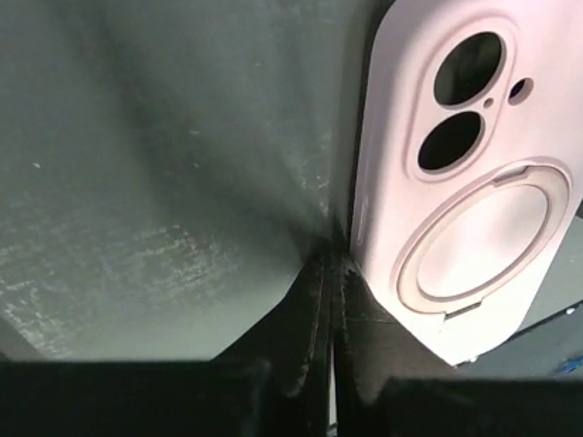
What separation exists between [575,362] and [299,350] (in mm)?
270

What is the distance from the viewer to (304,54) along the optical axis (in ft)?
0.34

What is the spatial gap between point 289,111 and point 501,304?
0.11 metres

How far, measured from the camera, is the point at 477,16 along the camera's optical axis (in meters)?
0.10

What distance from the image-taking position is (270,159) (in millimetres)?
117

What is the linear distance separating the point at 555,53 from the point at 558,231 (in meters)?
0.07

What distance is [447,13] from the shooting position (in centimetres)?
9.3

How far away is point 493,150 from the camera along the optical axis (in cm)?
12.3

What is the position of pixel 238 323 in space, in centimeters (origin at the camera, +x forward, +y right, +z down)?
(15.3, -1.4, 2.8)

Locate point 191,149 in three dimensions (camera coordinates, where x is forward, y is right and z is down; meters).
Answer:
(0.108, -0.019, -0.013)

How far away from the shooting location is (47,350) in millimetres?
131

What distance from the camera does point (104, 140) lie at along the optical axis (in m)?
0.10

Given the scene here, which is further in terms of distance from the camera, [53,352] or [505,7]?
[53,352]

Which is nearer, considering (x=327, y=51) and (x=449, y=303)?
(x=327, y=51)

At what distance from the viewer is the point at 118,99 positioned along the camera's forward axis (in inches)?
3.73

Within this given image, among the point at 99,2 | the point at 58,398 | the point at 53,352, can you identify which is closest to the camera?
the point at 58,398

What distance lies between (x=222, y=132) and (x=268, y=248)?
0.04m

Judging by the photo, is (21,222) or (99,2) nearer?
(99,2)

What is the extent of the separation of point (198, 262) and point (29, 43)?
0.203 ft

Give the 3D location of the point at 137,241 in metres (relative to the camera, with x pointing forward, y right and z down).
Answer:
(0.119, -0.032, 0.005)

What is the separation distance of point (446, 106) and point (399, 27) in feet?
0.06

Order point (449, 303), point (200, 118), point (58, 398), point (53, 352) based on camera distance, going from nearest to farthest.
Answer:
point (58, 398) < point (200, 118) < point (53, 352) < point (449, 303)

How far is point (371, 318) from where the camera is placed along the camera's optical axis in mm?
98
